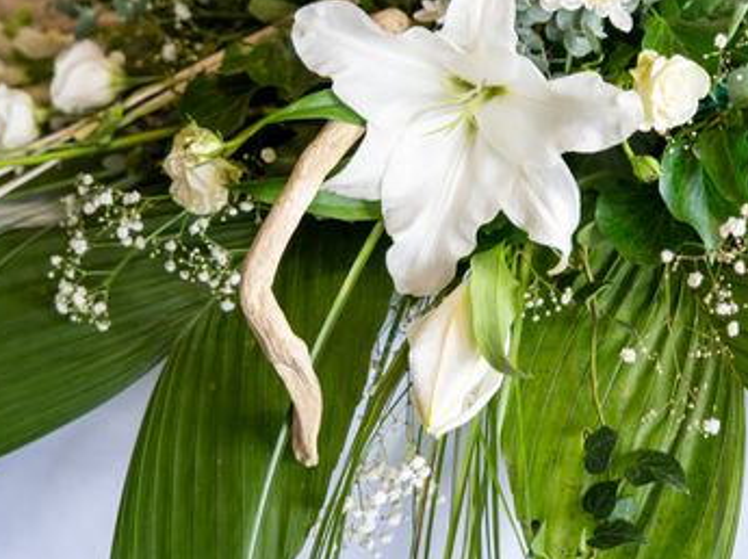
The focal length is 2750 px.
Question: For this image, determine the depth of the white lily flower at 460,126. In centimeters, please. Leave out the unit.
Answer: 140.4

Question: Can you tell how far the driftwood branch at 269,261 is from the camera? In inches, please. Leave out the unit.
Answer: 53.7

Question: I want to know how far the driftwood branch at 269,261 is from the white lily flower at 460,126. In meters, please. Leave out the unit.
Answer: 0.122

